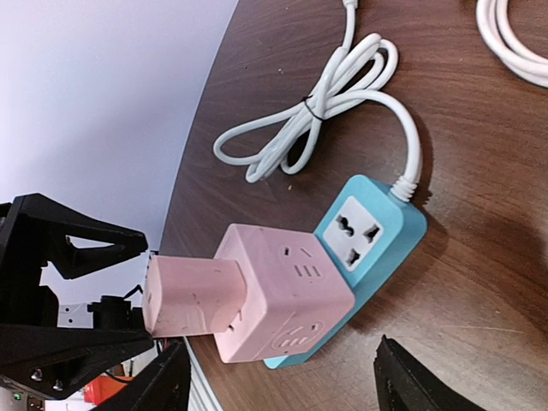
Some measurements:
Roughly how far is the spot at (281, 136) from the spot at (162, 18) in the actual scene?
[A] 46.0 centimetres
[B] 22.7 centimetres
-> A
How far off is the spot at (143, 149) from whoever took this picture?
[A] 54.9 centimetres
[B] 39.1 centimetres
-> A
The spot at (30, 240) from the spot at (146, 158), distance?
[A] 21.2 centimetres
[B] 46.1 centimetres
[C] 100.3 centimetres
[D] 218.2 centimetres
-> B
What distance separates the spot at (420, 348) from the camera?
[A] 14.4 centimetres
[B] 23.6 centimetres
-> A
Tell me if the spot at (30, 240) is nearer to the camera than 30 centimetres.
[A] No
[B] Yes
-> B
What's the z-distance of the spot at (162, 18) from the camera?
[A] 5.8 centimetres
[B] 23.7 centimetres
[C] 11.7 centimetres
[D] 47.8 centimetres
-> D
